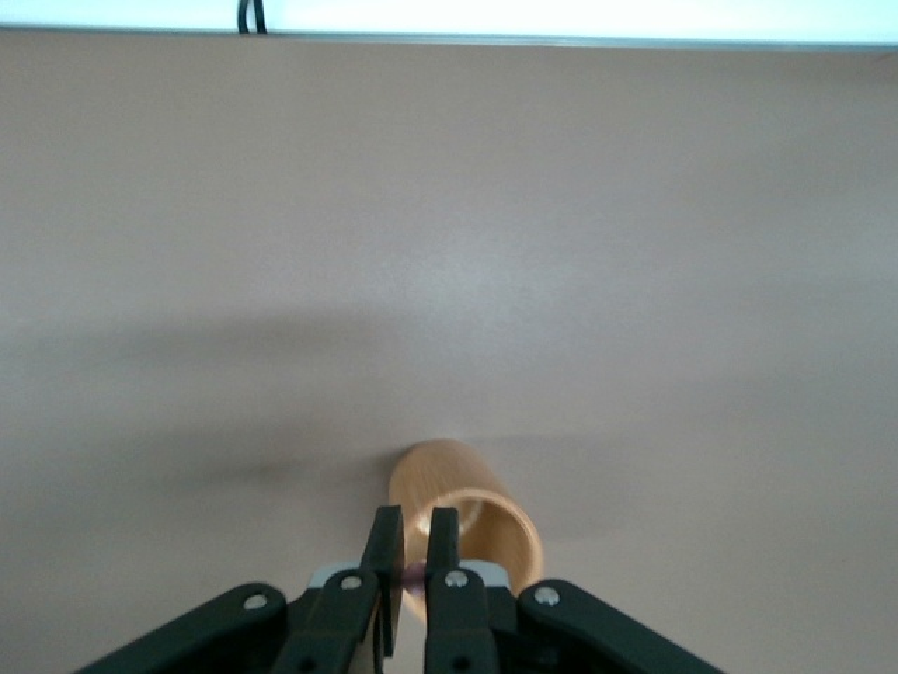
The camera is 41 cm above the table.
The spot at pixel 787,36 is 0 cm above the table.
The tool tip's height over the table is 25 cm.
